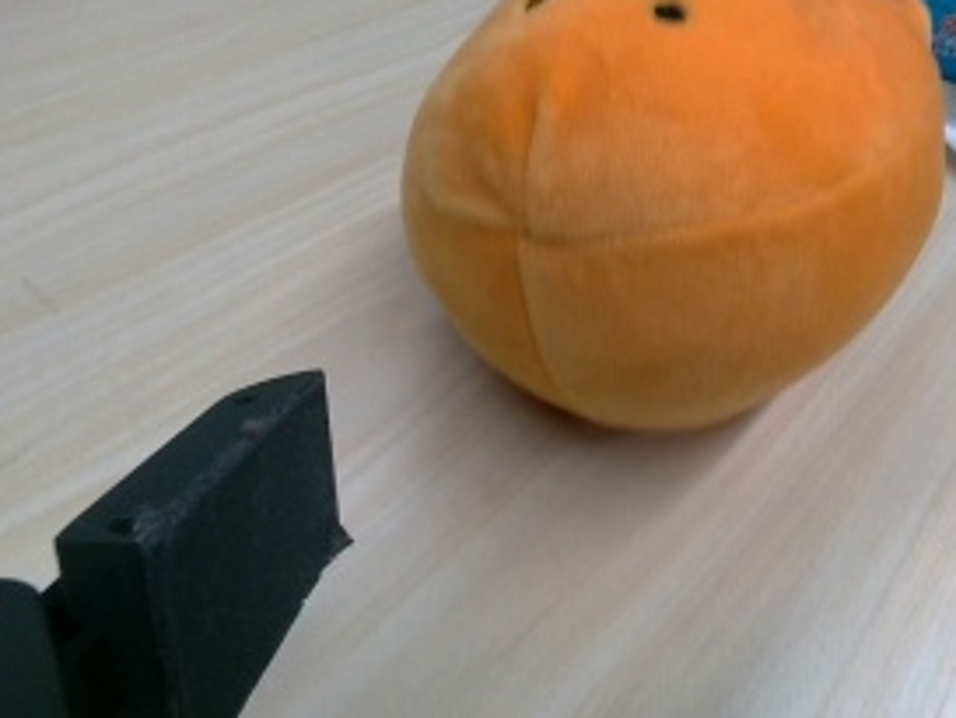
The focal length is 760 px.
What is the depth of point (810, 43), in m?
0.140
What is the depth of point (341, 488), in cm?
18.2
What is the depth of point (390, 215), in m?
0.252
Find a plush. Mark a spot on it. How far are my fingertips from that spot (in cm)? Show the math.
Where the fingertips would meet: pixel (649, 408), depth ≈ 11.4 cm
Plush: pixel (677, 183), depth ≈ 12.9 cm
Ahead = object depth - fingertip depth = 12.9 - 11.4 = 1.5 cm
Right of the fingertips ≈ 0.6 cm
Down from the fingertips ≈ -3.7 cm
Total distance = sqrt(ahead^2 + right^2 + down^2) = sqrt(1.5^2 + 0.6^2 + (-3.7)^2) = 4.0 cm
